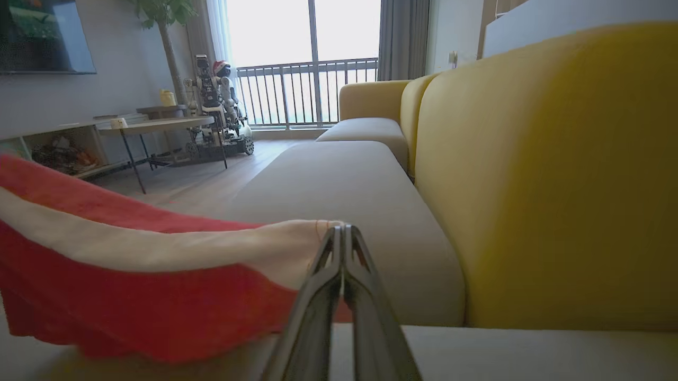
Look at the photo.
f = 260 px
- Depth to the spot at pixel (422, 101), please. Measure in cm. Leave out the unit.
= 117.5
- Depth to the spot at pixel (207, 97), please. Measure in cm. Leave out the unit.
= 237.0
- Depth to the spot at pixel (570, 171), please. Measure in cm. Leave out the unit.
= 29.1
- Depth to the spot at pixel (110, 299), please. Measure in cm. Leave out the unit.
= 18.2
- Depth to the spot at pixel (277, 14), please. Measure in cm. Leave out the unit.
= 308.3
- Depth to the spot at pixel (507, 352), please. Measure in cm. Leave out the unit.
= 25.0
